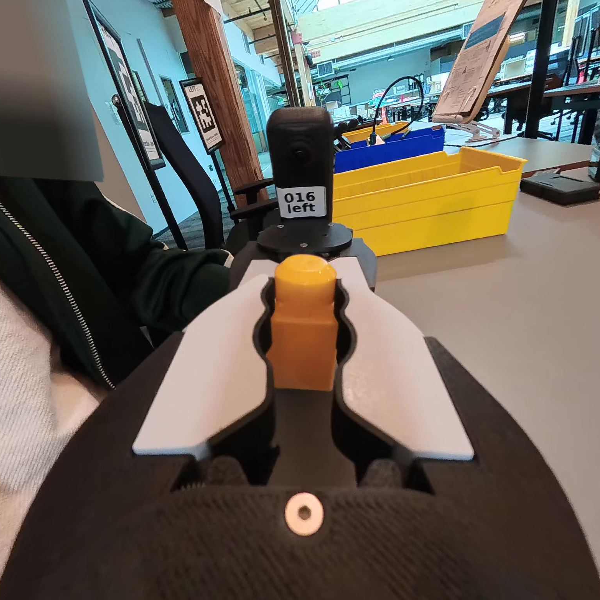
depth to the point at <513, 253>:
41cm
Euclidean distance the point at <137, 18> to the point at <437, 321>:
597cm
the point at <89, 272> distance from viewpoint:
32cm
viewer distance to the point at <203, 500>:
5cm
the point at <437, 321> depth from viewpoint:
32cm
the point at <402, 231> camera distance:
46cm
the point at <63, 284> depth estimate:
29cm
depth at the point at <137, 18>:
425cm
